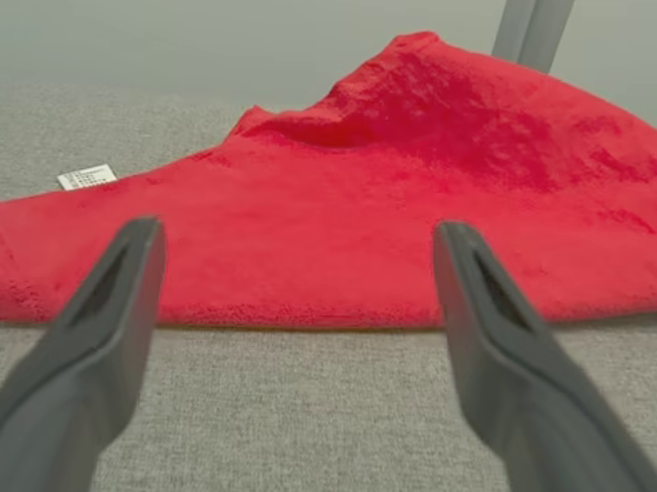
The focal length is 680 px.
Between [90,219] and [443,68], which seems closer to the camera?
[90,219]

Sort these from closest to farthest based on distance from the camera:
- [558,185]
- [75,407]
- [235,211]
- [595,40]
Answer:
1. [75,407]
2. [235,211]
3. [558,185]
4. [595,40]

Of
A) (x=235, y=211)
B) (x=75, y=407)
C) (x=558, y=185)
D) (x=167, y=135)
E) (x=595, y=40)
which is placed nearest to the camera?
(x=75, y=407)

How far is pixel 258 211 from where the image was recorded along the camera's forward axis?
0.300 metres

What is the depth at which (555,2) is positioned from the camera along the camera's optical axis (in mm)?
724

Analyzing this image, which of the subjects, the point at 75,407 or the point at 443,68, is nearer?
the point at 75,407

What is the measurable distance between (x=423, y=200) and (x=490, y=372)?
24.6cm

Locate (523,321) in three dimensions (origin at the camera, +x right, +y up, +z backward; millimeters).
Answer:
(24, -9, -87)

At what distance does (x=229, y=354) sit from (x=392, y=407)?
0.061 meters

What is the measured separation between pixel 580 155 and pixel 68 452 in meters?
0.309

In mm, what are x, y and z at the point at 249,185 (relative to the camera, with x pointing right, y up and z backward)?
(-38, 29, -313)

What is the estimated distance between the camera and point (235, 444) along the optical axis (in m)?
0.218

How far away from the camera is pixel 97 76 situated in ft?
2.371

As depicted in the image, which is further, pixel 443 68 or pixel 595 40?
pixel 595 40

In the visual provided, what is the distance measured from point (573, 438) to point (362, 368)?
0.182 metres

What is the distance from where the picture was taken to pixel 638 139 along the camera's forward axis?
0.337m

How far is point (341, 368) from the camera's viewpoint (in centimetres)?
25.0

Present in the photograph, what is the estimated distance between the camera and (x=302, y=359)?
250 mm

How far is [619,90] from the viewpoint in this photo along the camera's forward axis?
787 millimetres

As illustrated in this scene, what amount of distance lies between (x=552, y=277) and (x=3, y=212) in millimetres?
226

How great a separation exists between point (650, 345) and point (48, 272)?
23.9cm

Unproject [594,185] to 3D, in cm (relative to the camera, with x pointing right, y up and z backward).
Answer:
(12.6, 3.0, -33.2)

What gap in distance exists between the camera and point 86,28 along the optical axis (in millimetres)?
691
